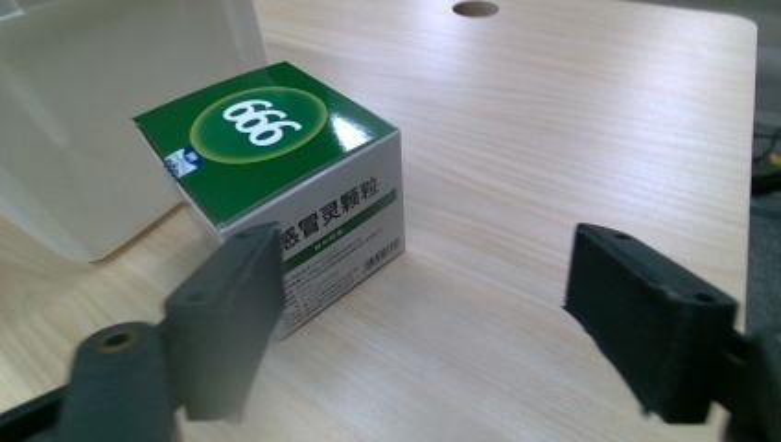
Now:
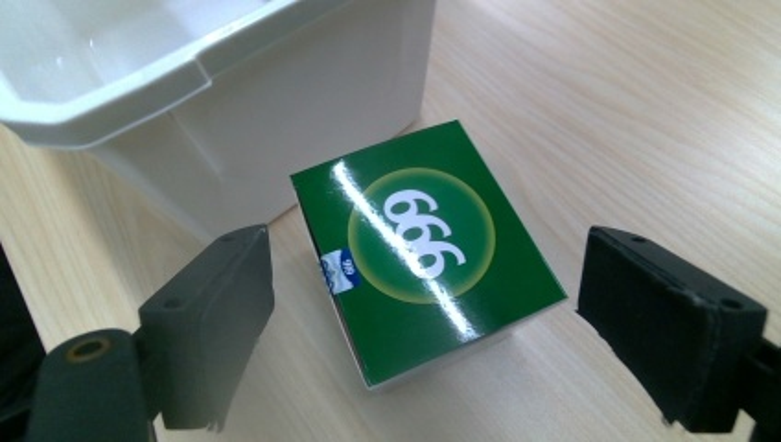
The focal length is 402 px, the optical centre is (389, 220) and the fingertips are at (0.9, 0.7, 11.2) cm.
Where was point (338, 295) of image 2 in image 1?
[182, 178]
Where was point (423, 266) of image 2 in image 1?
[263, 138]
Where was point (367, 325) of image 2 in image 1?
[212, 188]
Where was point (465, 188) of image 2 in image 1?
[298, 91]
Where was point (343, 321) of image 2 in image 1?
[191, 196]
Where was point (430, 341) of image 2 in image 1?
[275, 181]
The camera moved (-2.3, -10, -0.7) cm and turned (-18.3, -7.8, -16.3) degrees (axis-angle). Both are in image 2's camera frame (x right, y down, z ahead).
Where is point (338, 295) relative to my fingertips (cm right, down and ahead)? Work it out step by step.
Match in image 1: (182, 178)
Lens distortion: small
With the camera's turn undone = (182, 178) rotated by (18.3, 7.8, 16.3) degrees = (268, -7)
Shift in y = -7 - 295 = -302 px
Pixels from centre = -7 - 220 = -227 px
Depth = (focal length * move down - pixels from centre * move ahead) / shift = (402 * (-10) - (-227) * (-0.7)) / (-302) = (-4020 - 158.9) / (-302) = -4178.9 / (-302) = 13.8 cm
Right of the camera = (x - centre x) * depth / focal length = (338 - 389) * 13.8 / 402 = -1.8 cm
Down from the camera = (y - centre y) * depth / focal length = (295 - 220) * 13.8 / 402 = 2.6 cm
Offset = (right, down, depth) - fingertips = (-1.8, 2.6, 13.8) - (0.9, 0.7, 11.2) = (-2.7, 1.9, 2.6) cm
Between the fingers? no
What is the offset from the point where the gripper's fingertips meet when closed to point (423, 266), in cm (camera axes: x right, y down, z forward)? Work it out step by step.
Match in image 1: (263, 138)
Lens distortion: small
With the camera's turn undone = (263, 138) rotated by (18.3, 7.8, 16.3) degrees = (358, -34)
Shift in y = -34 - 266 = -300 px
Pixels from centre = -34 - 220 = -254 px
Depth = (focal length * move down - pixels from centre * move ahead) / shift = (402 * (-10) - (-254) * (-0.7)) / (-300) = (-4020 - 177.8) / (-300) = -4197.8 / (-300) = 14.0 cm
Right of the camera = (x - centre x) * depth / focal length = (423 - 389) * 14.0 / 402 = 1.2 cm
Down from the camera = (y - centre y) * depth / focal length = (266 - 220) * 14.0 / 402 = 1.6 cm
Offset = (right, down, depth) - fingertips = (1.2, 1.6, 14.0) - (0.9, 0.7, 11.2) = (0.3, 0.9, 2.8) cm
Between the fingers? no
